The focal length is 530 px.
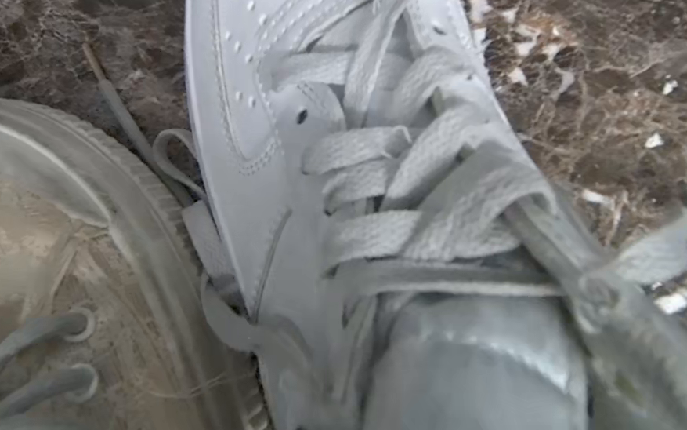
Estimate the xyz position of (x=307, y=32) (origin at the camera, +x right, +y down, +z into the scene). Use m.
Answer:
(-0.010, -0.049, 0.144)

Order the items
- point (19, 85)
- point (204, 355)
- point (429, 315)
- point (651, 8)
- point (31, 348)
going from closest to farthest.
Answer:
point (429, 315)
point (31, 348)
point (204, 355)
point (651, 8)
point (19, 85)

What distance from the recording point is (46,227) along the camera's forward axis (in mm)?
156

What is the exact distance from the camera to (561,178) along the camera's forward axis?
0.19 meters

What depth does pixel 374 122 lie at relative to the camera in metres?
0.12

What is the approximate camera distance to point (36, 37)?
0.21 m

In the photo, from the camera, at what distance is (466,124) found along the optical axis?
0.11m

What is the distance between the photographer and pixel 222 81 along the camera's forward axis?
0.16 m

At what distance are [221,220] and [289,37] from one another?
0.173 feet

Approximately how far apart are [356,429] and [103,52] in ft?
0.60

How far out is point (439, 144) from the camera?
4.22 inches

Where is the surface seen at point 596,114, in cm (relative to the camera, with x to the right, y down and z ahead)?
(9.2, -3.5, 19.1)

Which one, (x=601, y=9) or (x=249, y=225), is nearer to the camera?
(x=249, y=225)

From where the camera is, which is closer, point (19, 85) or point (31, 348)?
point (31, 348)

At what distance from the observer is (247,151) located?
0.15 meters

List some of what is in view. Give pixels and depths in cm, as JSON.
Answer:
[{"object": "shoe", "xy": [315, 16], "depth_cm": 14.4}]

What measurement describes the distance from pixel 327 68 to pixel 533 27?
0.10m

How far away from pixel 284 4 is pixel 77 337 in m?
0.10
